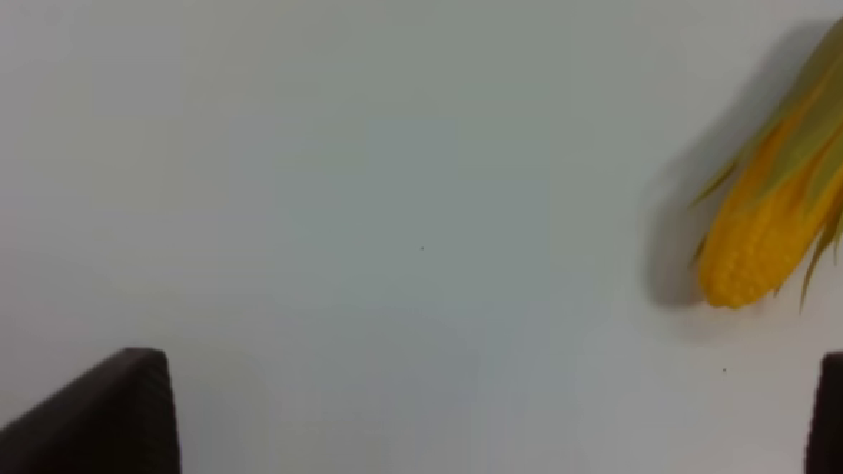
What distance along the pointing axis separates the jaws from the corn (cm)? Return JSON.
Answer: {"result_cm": 22}
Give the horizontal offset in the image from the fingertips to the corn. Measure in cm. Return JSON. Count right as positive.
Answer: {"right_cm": 13}
